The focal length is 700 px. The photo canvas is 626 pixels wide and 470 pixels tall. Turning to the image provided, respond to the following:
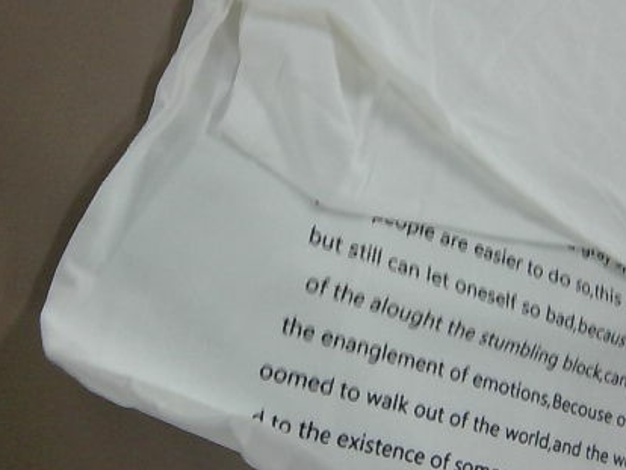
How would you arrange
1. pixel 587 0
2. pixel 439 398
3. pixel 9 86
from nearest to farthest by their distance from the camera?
pixel 9 86, pixel 439 398, pixel 587 0

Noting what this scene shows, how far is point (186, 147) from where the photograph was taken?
12.37 inches

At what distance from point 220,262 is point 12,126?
0.347 feet

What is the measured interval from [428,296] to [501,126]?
0.309ft

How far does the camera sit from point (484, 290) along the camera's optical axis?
0.34m

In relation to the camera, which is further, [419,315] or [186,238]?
[419,315]

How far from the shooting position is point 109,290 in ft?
1.00

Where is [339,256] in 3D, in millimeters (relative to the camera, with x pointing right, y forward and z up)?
(12, 323, -10)

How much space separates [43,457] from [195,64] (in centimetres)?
18.2

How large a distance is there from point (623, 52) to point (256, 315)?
244 mm

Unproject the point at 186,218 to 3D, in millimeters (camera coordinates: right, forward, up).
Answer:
(-56, 311, 7)

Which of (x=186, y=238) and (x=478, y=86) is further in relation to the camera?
(x=478, y=86)

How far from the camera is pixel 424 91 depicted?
33.9cm

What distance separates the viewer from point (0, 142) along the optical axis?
29.6 centimetres

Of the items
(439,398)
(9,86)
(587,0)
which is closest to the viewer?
(9,86)

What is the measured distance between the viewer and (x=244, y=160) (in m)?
0.32

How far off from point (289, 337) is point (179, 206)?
0.251 ft

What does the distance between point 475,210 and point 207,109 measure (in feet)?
0.45

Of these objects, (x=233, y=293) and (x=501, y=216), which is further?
(x=501, y=216)

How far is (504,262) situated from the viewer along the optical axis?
0.35m

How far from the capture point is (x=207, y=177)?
314 millimetres

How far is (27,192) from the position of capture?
29.8 centimetres

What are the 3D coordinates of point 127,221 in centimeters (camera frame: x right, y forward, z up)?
(-8.1, 30.7, 0.6)
